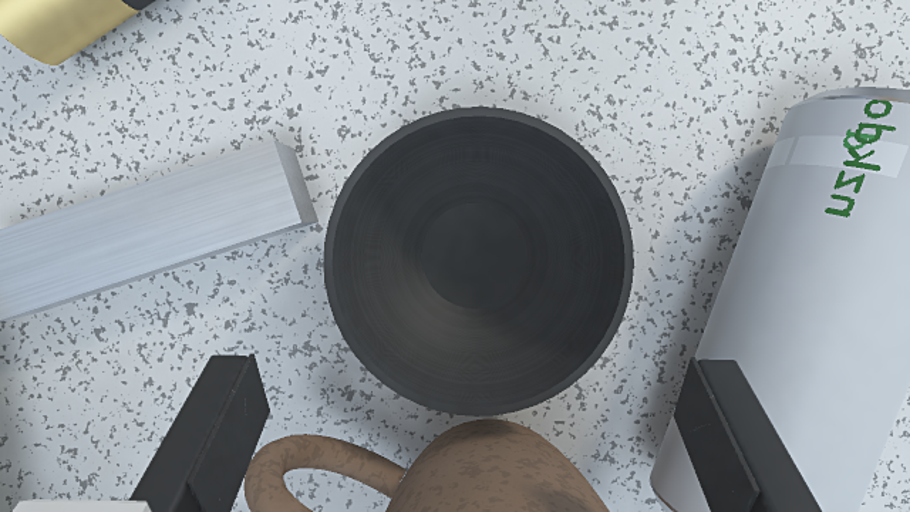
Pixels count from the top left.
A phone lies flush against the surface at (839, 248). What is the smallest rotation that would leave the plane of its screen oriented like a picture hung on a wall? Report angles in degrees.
56 deg
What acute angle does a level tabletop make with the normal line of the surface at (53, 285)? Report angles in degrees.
90 deg
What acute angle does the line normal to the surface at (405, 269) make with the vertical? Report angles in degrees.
35 deg
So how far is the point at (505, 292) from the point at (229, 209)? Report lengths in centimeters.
9.4 centimetres
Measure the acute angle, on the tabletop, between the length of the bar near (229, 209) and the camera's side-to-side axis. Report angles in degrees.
18 deg
